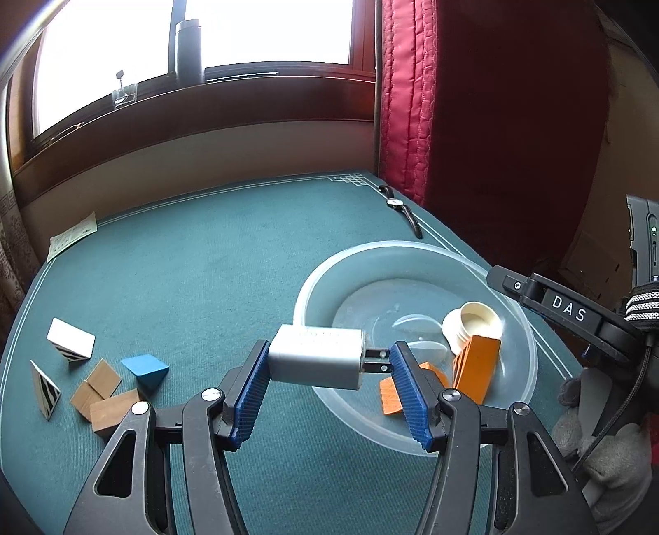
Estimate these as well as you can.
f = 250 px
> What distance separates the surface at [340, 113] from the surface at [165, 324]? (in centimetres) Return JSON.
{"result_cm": 56.0}
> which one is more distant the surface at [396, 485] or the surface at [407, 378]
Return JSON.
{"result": "surface at [396, 485]"}
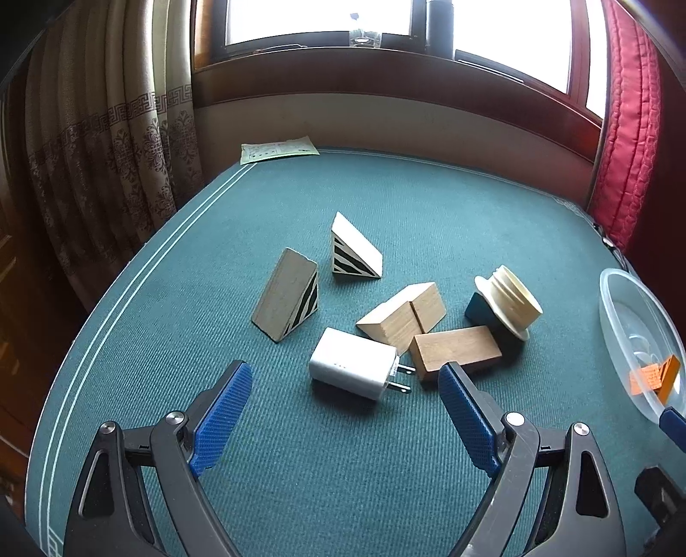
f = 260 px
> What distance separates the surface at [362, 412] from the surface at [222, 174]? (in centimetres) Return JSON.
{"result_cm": 41.0}
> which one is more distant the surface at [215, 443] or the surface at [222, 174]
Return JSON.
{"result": "surface at [222, 174]"}
